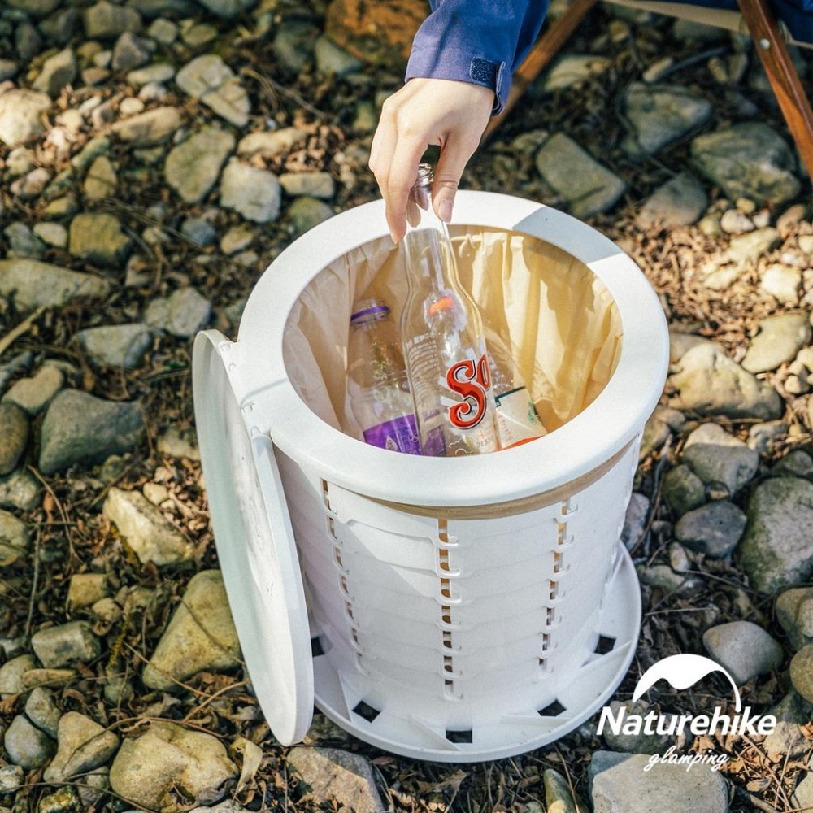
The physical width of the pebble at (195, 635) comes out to 2.7 in.
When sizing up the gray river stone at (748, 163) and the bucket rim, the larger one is the bucket rim.
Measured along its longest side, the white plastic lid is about 12.7 in.
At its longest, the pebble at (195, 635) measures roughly 4.4 in.
